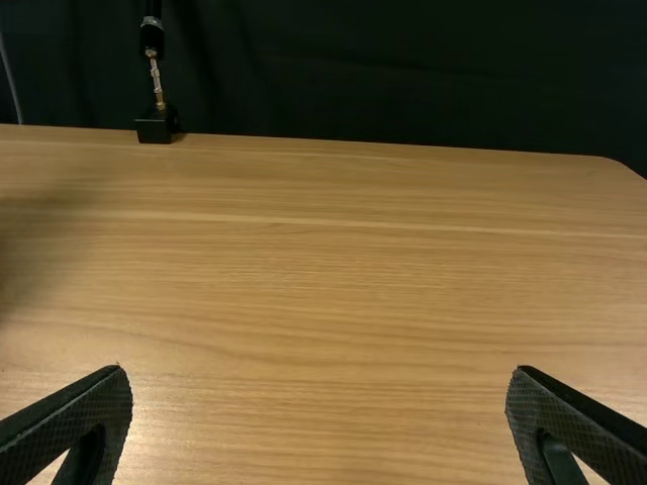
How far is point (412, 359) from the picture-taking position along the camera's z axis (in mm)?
281

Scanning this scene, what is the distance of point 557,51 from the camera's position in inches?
23.66

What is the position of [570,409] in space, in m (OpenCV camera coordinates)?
(0.046, 0.030, 0.071)

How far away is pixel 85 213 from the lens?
0.409 m

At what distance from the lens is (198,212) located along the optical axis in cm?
42.2

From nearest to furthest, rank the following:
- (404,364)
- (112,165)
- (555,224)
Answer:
(404,364) < (555,224) < (112,165)

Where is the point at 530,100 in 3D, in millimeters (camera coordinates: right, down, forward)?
(352, -238, 643)

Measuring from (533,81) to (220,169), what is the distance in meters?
0.516

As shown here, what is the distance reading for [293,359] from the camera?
0.275 m

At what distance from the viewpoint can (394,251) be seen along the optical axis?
384 millimetres

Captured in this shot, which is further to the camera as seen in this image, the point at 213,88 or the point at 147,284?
the point at 213,88

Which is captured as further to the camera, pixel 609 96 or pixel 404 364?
pixel 609 96

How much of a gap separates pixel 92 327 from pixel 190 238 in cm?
12.4

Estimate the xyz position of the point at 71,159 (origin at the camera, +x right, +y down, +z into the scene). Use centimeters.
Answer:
(-32.3, -11.2, 51.2)

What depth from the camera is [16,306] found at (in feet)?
0.987

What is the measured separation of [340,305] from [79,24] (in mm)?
654

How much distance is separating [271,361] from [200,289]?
9.5cm

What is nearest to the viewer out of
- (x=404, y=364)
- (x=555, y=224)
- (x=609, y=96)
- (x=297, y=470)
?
(x=297, y=470)

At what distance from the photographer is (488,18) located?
0.587 meters

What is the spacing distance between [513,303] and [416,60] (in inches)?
17.99

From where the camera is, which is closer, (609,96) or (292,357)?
(292,357)

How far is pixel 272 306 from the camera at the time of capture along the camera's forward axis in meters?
0.315

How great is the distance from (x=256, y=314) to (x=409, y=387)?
12.5 centimetres
